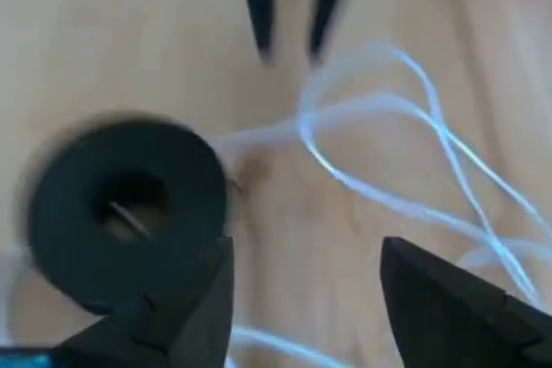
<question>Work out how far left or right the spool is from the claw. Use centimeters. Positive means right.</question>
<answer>-6.0</answer>
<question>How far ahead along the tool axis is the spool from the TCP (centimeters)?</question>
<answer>4.9</answer>
